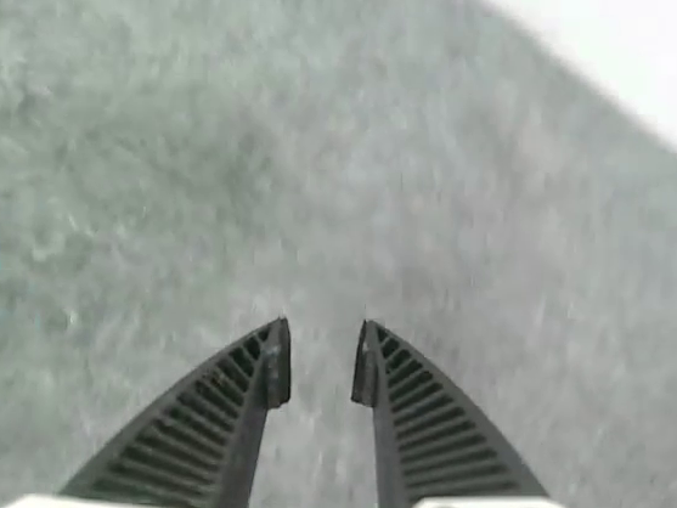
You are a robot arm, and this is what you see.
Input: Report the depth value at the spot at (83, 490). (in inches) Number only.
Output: 3.1
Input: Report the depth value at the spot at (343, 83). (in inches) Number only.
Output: 13.1
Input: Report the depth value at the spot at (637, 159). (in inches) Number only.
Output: 16.4
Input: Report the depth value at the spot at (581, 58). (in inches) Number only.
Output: 16.2
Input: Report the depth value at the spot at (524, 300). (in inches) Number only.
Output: 13.4
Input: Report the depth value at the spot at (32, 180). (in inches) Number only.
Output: 9.8
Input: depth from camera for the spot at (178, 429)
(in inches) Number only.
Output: 3.6
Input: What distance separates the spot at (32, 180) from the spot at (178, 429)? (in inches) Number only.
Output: 8.0
